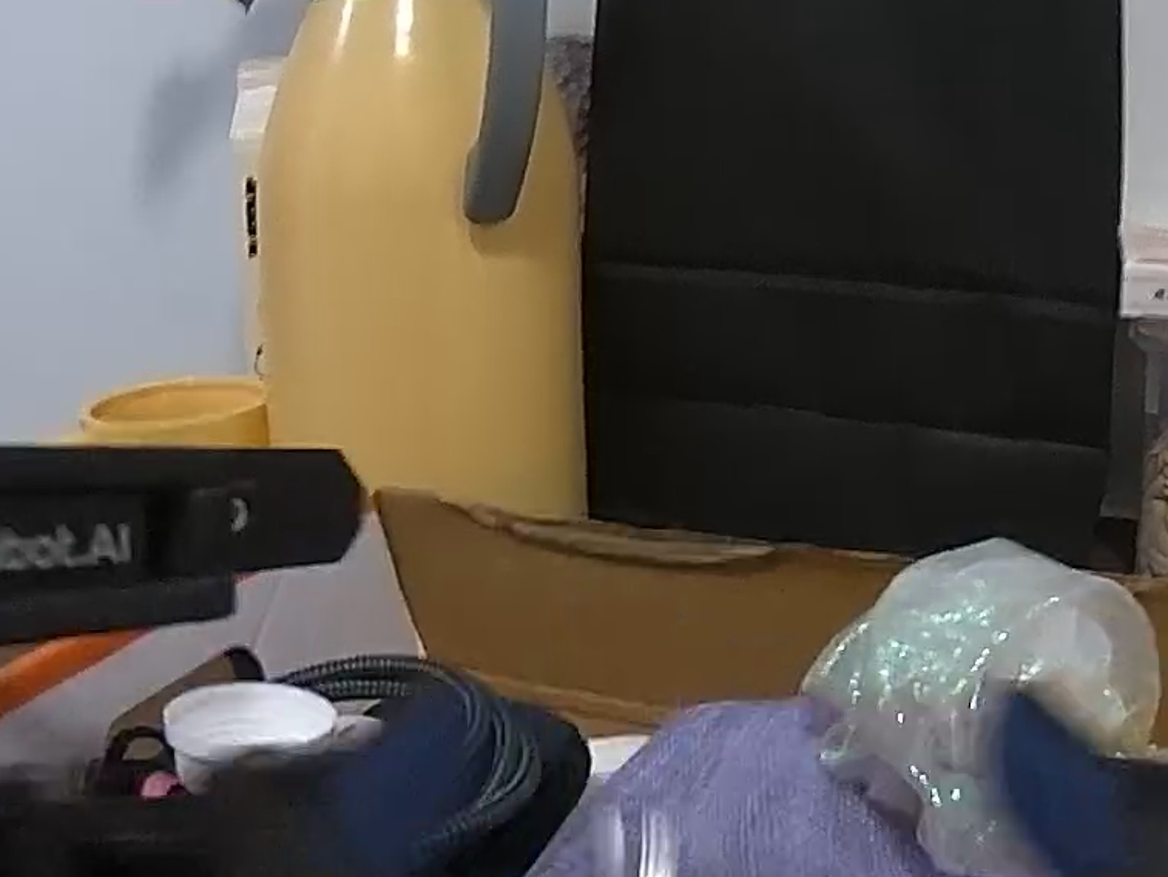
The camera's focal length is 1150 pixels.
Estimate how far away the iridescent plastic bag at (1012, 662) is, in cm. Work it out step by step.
Actual span ≈ 5.6 cm
Opposite edges: (901, 813), (1080, 571)
Apparent span = √((1080 - 901)² + (813 - 571)²) = 301 px
Distance from the camera = focal length · actual span / apparent span = 1150 · 5.6 / 301 = 21.4 cm
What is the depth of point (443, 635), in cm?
38.8
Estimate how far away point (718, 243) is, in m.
0.533
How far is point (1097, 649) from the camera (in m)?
0.196
